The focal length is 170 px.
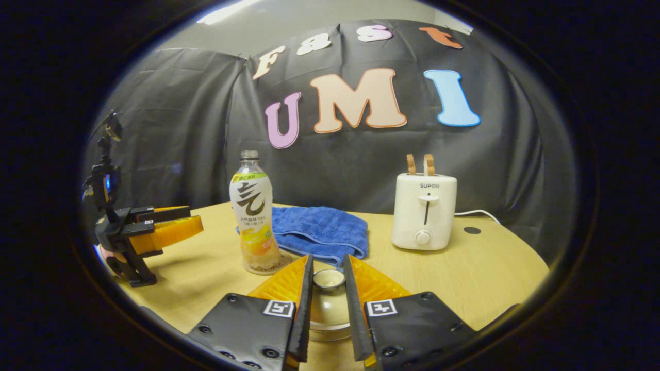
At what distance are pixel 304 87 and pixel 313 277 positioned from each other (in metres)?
0.907

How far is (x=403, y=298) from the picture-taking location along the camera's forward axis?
0.063 meters

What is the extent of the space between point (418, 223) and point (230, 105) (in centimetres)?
132.0

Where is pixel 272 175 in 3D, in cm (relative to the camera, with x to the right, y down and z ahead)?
(-33.7, -8.8, 92.2)

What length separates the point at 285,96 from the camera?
0.778 metres

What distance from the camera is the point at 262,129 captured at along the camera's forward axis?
0.916 metres

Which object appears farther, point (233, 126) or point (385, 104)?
point (233, 126)

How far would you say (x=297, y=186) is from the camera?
0.852m

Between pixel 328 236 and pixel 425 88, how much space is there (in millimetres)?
747

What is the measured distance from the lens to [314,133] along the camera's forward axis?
2.444ft

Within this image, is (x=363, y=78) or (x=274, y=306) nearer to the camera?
(x=274, y=306)

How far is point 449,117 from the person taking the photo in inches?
18.82

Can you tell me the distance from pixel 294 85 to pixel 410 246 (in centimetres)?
97.9

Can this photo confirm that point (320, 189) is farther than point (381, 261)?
Yes

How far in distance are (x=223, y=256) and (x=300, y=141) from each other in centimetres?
68.3

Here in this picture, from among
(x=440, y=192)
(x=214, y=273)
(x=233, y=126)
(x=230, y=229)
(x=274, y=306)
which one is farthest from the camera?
(x=233, y=126)

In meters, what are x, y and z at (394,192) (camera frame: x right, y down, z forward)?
(0.273, 0.018, 0.657)

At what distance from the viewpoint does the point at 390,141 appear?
621 mm

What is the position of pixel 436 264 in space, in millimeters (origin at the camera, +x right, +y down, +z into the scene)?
(213, 170, 248)

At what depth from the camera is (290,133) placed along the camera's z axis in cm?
81.1

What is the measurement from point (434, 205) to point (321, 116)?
63.4 centimetres

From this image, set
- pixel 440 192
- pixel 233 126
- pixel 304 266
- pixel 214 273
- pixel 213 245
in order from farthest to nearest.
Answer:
pixel 233 126
pixel 213 245
pixel 440 192
pixel 214 273
pixel 304 266

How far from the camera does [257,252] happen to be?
24.1 centimetres
